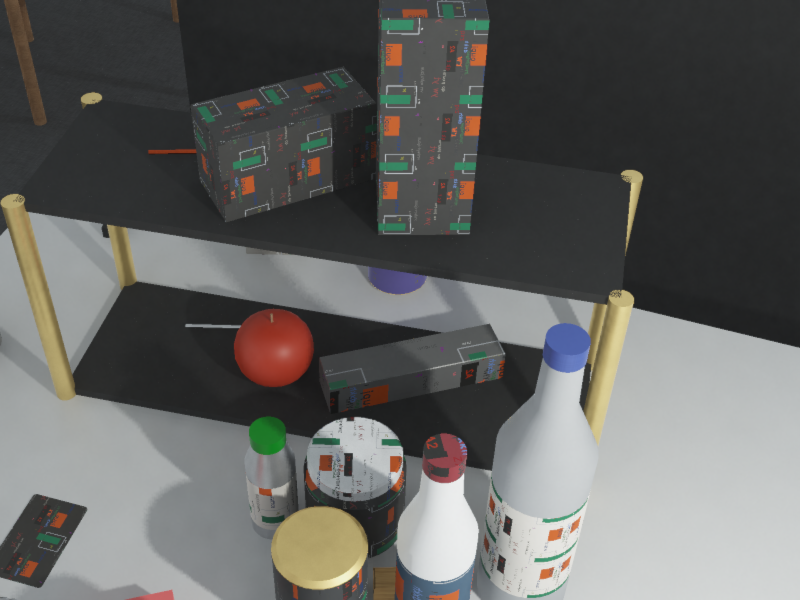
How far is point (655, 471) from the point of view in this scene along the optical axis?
1015 millimetres

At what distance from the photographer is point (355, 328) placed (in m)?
1.129

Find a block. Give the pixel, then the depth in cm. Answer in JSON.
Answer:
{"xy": [384, 583], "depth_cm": 89.5}

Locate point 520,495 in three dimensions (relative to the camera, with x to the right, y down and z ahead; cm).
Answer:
(8.8, 14.3, 78.3)

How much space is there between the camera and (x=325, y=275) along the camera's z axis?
47.31 inches

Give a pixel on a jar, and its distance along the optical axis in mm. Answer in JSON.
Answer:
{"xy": [359, 476], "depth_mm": 878}

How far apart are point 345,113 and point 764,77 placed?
0.676 metres

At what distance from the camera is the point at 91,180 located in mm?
922

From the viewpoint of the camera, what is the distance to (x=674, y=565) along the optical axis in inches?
37.04

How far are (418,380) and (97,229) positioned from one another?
1.480 ft

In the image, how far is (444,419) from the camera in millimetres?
1042

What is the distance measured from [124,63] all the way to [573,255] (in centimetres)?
203.1

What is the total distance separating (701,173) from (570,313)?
39.2cm

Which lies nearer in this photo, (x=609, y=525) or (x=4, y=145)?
(x=609, y=525)

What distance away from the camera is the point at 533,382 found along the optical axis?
1.080 metres

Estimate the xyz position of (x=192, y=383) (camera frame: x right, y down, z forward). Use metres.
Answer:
(-0.206, 0.083, 1.067)

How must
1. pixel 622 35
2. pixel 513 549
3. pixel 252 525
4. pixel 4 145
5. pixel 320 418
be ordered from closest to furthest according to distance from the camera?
1. pixel 513 549
2. pixel 252 525
3. pixel 320 418
4. pixel 622 35
5. pixel 4 145

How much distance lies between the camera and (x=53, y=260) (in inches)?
47.54

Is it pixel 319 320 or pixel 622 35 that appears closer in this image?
pixel 319 320
